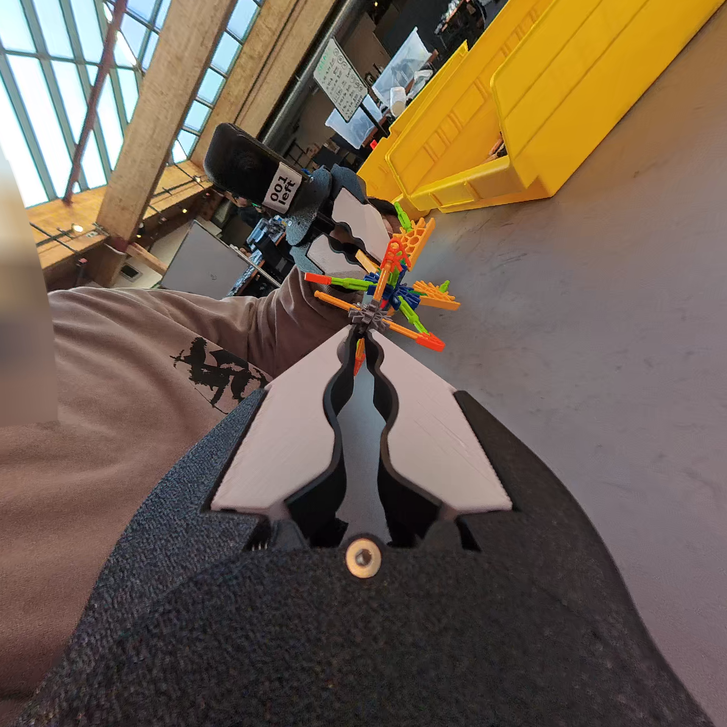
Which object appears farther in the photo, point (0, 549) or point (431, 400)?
point (0, 549)

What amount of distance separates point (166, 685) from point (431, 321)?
0.273m

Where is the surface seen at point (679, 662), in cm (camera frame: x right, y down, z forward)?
(8.7, 8.3, 8.4)

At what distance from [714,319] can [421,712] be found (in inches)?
6.71

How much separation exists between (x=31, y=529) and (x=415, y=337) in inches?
12.42

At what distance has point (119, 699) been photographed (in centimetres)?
3.8

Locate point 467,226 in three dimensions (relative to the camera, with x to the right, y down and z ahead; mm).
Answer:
(117, -154, 341)

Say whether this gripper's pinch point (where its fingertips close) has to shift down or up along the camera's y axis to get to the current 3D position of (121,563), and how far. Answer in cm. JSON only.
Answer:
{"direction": "down", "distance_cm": 5.0}

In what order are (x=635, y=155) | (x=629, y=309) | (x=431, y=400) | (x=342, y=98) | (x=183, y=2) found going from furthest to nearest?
1. (x=183, y=2)
2. (x=342, y=98)
3. (x=635, y=155)
4. (x=629, y=309)
5. (x=431, y=400)

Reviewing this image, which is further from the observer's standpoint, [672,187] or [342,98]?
[342,98]

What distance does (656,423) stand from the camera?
11.8 cm

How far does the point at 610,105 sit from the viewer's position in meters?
0.231

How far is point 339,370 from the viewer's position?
0.345 ft

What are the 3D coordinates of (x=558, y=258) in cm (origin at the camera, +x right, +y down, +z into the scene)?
(13.2, -7.1, 20.7)

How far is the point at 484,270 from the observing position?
10.48 inches

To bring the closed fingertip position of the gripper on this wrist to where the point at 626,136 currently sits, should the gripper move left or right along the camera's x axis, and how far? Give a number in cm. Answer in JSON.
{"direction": "right", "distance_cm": 19.5}

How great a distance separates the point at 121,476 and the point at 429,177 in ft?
1.563

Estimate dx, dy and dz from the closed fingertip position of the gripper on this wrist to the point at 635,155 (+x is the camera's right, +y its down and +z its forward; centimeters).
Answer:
(18.6, -12.8, 5.6)

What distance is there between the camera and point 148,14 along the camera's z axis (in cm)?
460.0

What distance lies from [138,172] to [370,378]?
624.2 centimetres

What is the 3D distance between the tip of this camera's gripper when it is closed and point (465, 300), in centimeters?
14.7

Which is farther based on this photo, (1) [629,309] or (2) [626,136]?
(2) [626,136]

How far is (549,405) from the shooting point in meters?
0.154

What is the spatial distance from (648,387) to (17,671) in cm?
39.9

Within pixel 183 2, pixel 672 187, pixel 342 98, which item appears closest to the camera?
pixel 672 187

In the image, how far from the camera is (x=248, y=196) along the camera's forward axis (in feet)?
0.870

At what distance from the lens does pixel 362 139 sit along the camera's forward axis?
2.551m
